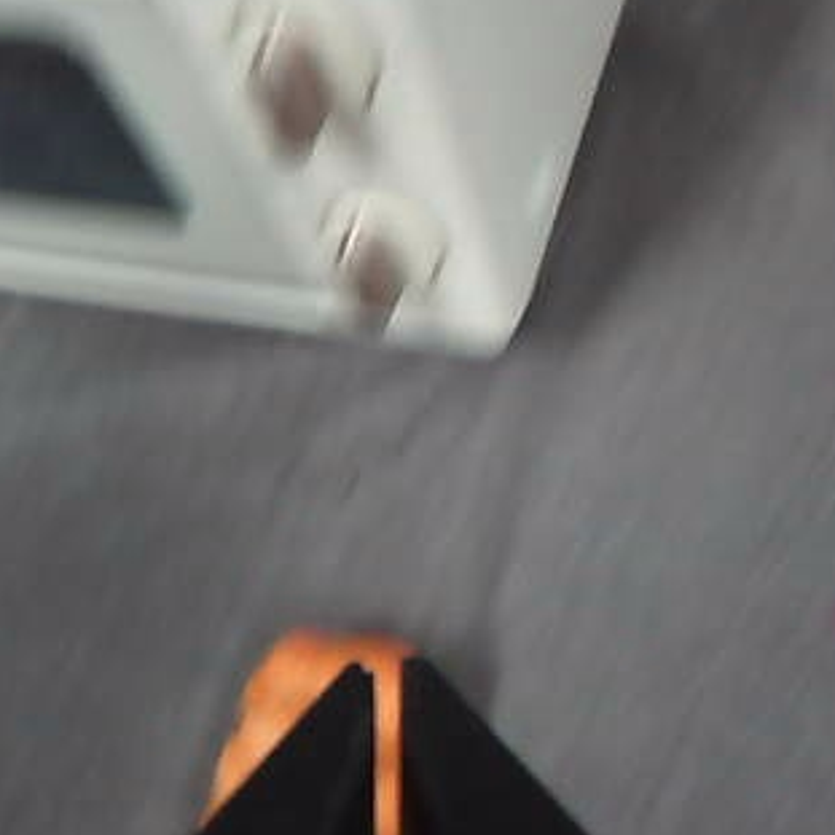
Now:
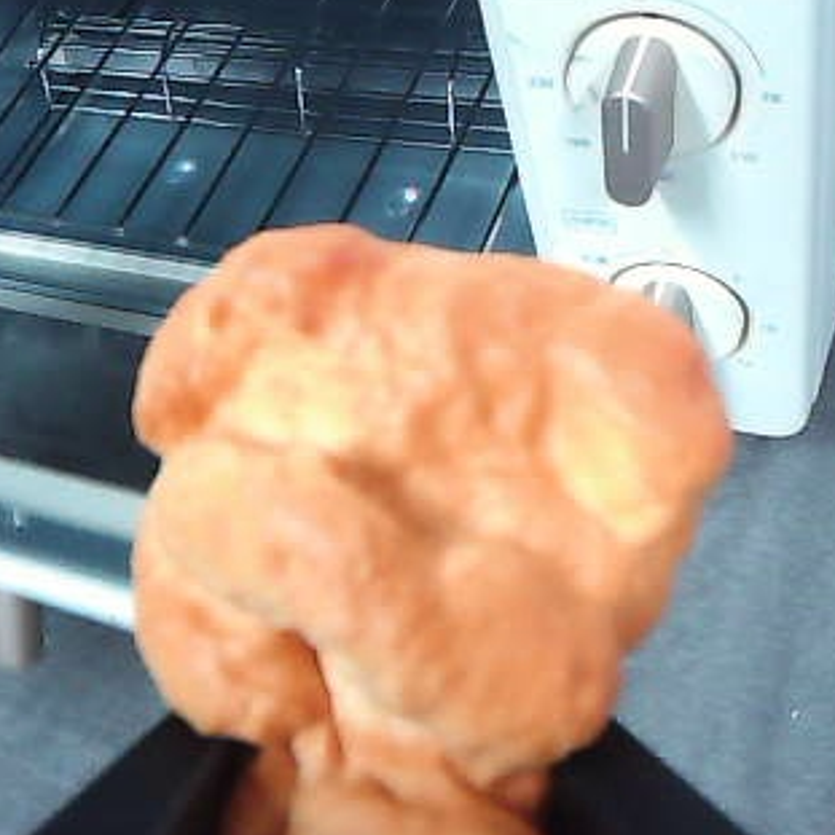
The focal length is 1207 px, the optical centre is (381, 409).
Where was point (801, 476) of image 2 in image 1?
[530, 379]
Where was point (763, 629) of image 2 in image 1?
[493, 510]
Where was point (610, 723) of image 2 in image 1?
on the gripper
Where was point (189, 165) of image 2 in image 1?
out of view
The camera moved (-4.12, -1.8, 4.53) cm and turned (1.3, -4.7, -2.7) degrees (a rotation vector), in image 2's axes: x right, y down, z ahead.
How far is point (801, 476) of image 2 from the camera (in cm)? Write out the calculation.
In image 1: (530, 379)
Lens distortion: small
With the camera's turn undone = (530, 379) rotated by (-1.3, 4.7, 2.7) degrees = (632, 416)
Disparity in x = 632 − 801 = -169 px
Pixels from centre = 632 − 381 = 251 px
Depth = (focal length × move right − pixels from centre × move ahead) / disparity = (1207 × (-4.12) − 251 × 4.53) / (-169) = (-4972.84 − 1137.03) / (-169) = -6109.87 / (-169) = 36.2 cm
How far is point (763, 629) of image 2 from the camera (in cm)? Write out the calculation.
In image 1: (493, 510)
Lens distortion: small
With the camera's turn undone = (493, 510) rotated by (-1.3, 4.7, 2.7) degrees = (589, 546)
Disparity in x = 589 − 763 = -174 px
Pixels from centre = 589 − 381 = 208 px
Depth = (focal length × move right − pixels from centre × move ahead) / disparity = (1207 × (-4.12) − 208 × 4.53) / (-174) = (-4972.84 − 942.24) / (-174) = -5915.08 / (-174) = 34.0 cm
